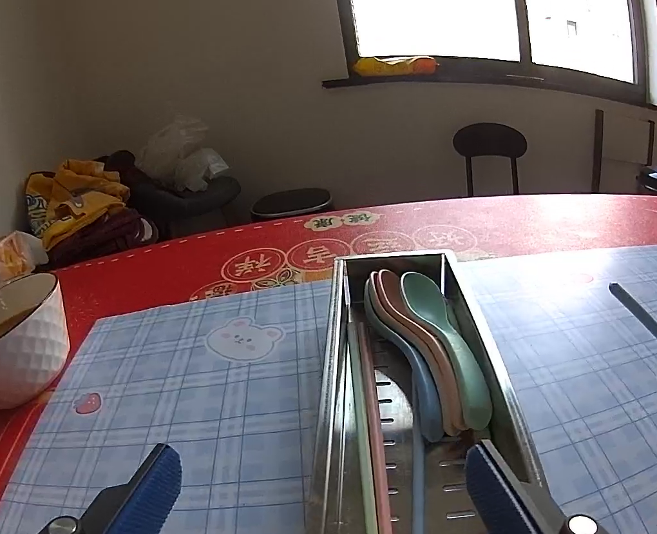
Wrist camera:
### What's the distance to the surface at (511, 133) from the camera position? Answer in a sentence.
The camera is separated from the surface at (511, 133) by 112.4 cm.

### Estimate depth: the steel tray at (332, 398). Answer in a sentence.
The photo places the steel tray at (332, 398) at a depth of 18.3 cm.

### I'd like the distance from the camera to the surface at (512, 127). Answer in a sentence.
Looking through the camera, the surface at (512, 127) is about 121.4 cm away.

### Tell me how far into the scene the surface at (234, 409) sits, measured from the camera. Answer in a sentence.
From where the picture was taken, the surface at (234, 409) is about 23.6 cm away.

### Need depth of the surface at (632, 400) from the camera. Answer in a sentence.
The surface at (632, 400) sits 19.2 cm from the camera.

